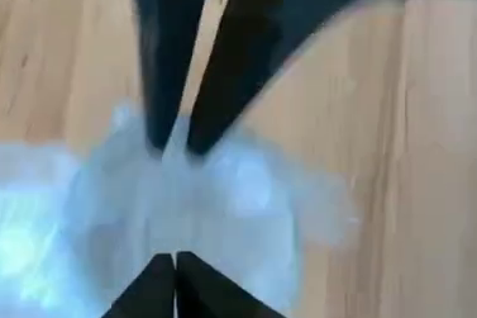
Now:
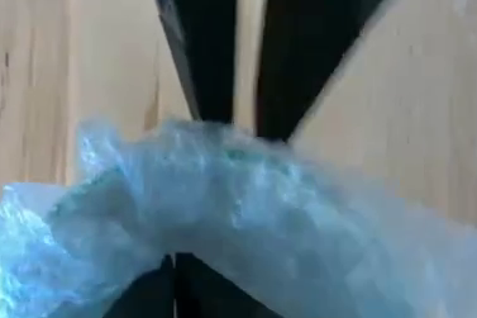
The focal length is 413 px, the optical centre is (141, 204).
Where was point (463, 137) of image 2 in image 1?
[342, 175]
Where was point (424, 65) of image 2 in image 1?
[323, 122]
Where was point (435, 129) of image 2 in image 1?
[325, 167]
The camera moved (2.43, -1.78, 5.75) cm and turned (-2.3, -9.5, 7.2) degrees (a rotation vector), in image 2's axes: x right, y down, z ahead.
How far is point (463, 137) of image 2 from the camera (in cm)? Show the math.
Same point in image 1: (342, 175)
Lens distortion: too large to triangulate
Depth by eye ≈ 17.8 cm
